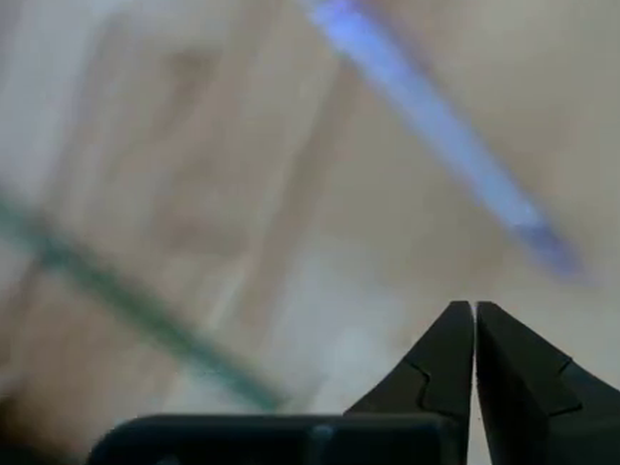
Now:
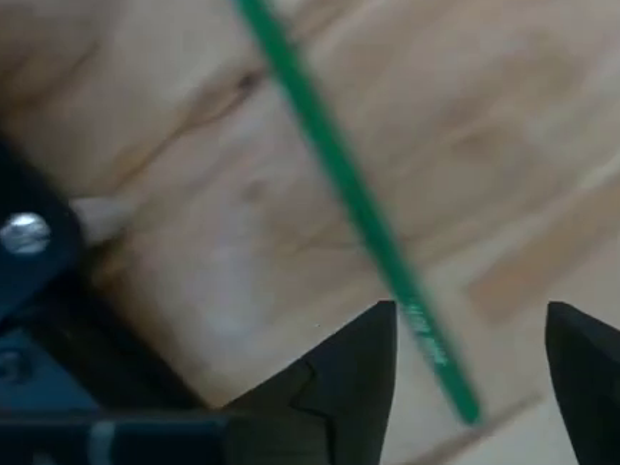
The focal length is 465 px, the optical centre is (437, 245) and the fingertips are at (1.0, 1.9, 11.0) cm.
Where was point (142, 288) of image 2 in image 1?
[42, 424]
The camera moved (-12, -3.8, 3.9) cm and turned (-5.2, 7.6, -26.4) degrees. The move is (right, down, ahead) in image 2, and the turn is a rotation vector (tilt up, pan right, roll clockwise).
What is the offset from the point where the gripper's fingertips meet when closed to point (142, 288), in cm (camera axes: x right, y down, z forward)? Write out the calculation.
Match in image 1: (42, 424)
Lens distortion: small
With the camera's turn undone = (42, 424) rotated by (5.2, -7.6, 26.4) degrees = (-107, 169)
Parallax in x = -107 - 142 = -249 px
Pixels from centre = -107 - 437 = -544 px
Depth = (focal length × move right - pixels from centre × move ahead) / parallax = (465 × (-12) - (-544) × 3.9) / (-249) = (-5580 - (-2121.6)) / (-249) = -3458.4 / (-249) = 13.9 cm
Right of the camera = (x - centre x) × depth / focal length = (142 - 437) × 13.9 / 465 = -8.8 cm
Down from the camera = (y - centre y) × depth / focal length = (288 - 245) × 13.9 / 465 = 1.3 cm
From the fingertips = (right, down, depth) - fingertips = (-8.8, 1.3, 13.9) - (1.0, 1.9, 11.0) = (-9.8, -0.6, 2.9) cm
If I closed now, would that point be between the fingertips? no
